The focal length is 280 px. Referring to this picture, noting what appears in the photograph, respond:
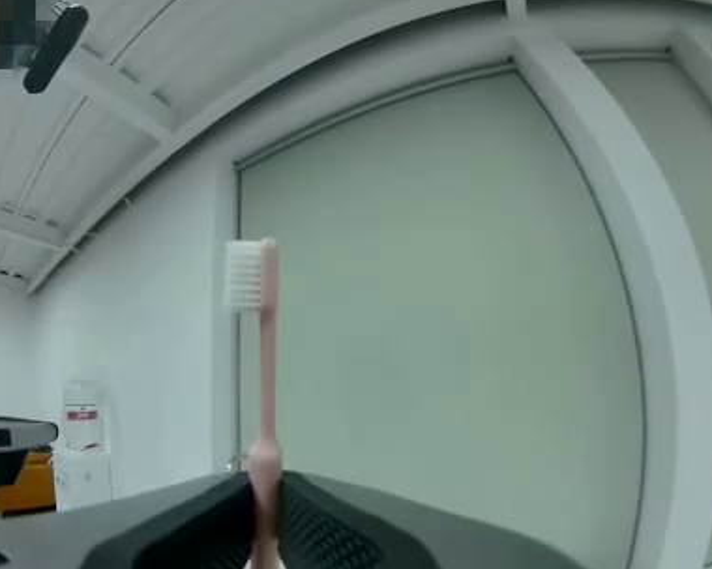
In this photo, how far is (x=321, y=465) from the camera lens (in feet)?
2.998

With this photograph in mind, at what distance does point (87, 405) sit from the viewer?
3.612 ft

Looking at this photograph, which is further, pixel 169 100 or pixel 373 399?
pixel 169 100

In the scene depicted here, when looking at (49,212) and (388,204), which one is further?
(49,212)

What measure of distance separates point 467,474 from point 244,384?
3.072 feet

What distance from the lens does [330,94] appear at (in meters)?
1.310

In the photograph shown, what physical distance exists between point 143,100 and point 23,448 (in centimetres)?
178.2

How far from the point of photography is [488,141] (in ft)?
3.693

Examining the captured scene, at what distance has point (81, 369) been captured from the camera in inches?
57.52

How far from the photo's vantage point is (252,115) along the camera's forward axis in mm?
1421

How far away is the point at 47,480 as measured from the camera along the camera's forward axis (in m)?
1.076

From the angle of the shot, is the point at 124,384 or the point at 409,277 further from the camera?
the point at 124,384

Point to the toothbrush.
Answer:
(265, 399)

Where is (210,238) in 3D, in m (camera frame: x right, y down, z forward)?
(-0.680, -0.243, 1.245)

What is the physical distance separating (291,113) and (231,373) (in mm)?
1331

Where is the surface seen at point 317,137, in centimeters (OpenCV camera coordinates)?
(-16.4, -76.7, 143.2)

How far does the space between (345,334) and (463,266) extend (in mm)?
476

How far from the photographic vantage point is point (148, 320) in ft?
4.143
